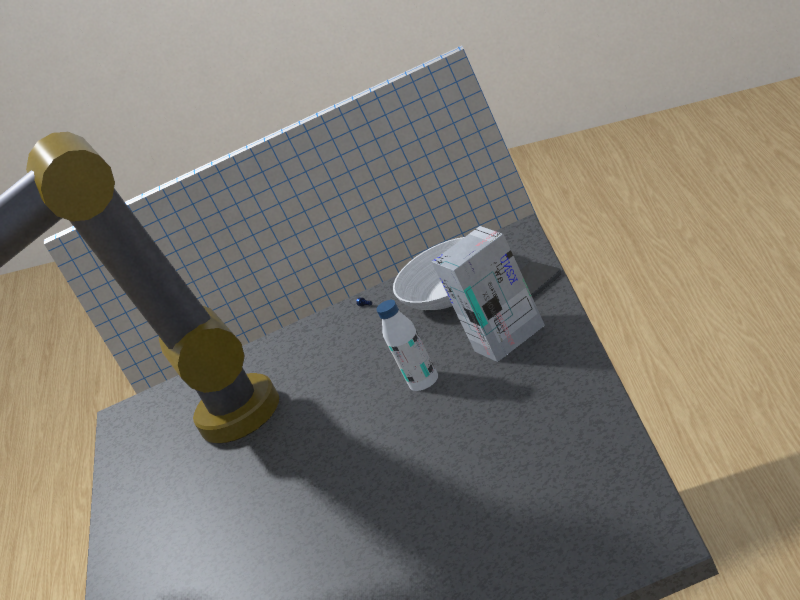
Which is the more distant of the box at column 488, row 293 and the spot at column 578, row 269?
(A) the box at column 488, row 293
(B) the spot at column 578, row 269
B

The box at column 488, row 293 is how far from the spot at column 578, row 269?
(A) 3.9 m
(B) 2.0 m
B

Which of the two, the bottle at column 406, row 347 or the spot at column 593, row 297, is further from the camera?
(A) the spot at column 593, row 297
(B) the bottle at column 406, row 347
A

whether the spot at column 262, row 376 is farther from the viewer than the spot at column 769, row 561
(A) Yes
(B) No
B

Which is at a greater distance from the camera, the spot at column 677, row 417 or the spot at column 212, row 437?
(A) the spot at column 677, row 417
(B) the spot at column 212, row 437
A

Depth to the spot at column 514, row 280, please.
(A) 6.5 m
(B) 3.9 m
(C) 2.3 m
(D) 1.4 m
C

